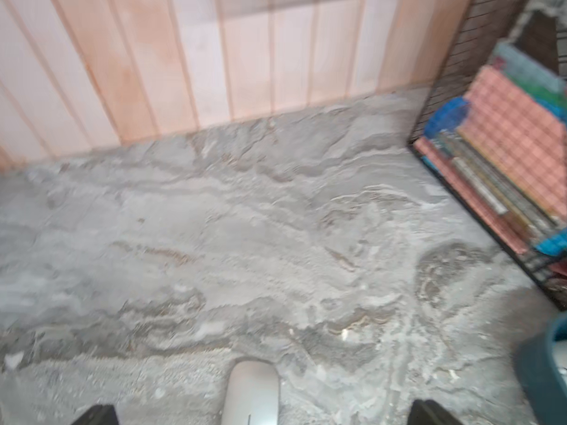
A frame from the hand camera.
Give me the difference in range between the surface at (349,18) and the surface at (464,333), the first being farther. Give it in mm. around 148 millimetres
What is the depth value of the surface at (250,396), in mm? around 300 millimetres
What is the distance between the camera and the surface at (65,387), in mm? around 310 millimetres
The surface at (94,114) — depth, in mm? around 476 millimetres
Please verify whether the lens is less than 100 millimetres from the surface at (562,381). no
